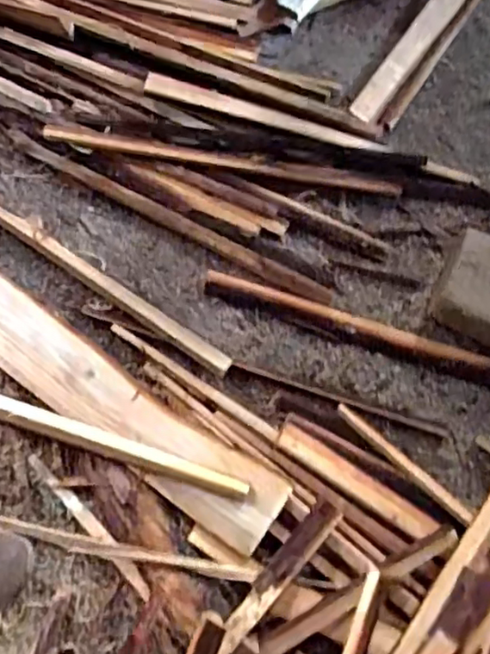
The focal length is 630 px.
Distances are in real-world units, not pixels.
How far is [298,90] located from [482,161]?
277 mm

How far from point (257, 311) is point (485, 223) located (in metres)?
0.34

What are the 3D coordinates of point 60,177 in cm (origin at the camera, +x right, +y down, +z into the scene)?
(-25.2, -20.4, 86.2)

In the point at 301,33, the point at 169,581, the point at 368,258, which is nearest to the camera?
the point at 169,581

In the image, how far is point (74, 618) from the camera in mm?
748

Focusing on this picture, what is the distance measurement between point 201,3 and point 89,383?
0.55 m

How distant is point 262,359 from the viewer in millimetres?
827

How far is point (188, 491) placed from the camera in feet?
2.50

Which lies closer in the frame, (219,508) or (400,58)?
(219,508)

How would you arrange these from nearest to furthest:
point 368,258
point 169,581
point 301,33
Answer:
point 169,581
point 368,258
point 301,33

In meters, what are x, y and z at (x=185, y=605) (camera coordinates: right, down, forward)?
(-0.069, 0.324, 0.737)

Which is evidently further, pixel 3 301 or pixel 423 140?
pixel 423 140

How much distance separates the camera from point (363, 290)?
0.84 meters

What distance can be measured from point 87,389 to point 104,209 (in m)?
0.25

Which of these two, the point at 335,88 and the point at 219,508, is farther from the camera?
the point at 335,88

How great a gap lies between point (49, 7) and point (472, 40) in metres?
0.61

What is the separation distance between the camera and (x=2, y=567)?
28.76 inches

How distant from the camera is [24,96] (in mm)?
864

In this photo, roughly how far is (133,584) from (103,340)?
302 mm

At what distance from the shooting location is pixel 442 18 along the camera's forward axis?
931 mm

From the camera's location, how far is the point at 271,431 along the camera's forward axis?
775mm

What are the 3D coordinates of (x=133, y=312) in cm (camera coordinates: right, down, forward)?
(-14.5, -1.9, 81.8)

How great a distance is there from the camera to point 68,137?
85.5 centimetres
